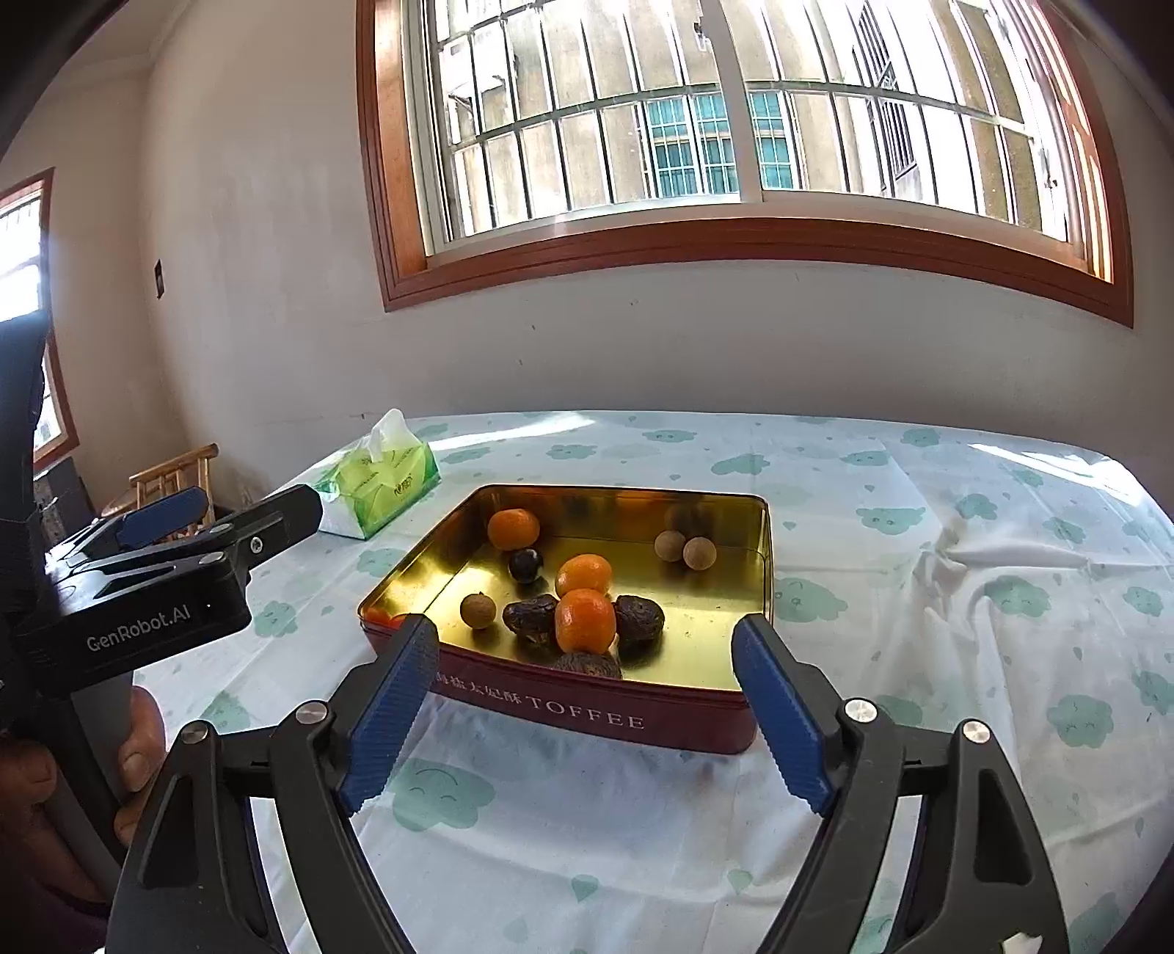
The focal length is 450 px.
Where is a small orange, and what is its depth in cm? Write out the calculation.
Pixel: (585, 614)
Edge pixels: (555, 621), (615, 621)
Apparent size = 615 - 555 = 60 px
Real size ~ 3.4 cm
Distance from the camera = focal length * real size / apparent size = 450 * 3.4 / 60 = 25.5 cm
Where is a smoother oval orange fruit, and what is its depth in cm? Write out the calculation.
Pixel: (585, 571)
Edge pixels: (557, 576), (612, 573)
Apparent size = sqrt((612 - 557)**2 + (576 - 573)**2) = 55 px
Real size ~ 3.7 cm
Distance from the camera = focal length * real size / apparent size = 450 * 3.7 / 55 = 30.3 cm
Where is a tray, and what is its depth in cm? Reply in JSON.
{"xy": [679, 697], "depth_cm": 17.6}
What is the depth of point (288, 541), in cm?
12.9
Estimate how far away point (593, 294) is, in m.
0.709
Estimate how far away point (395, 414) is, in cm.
45.7
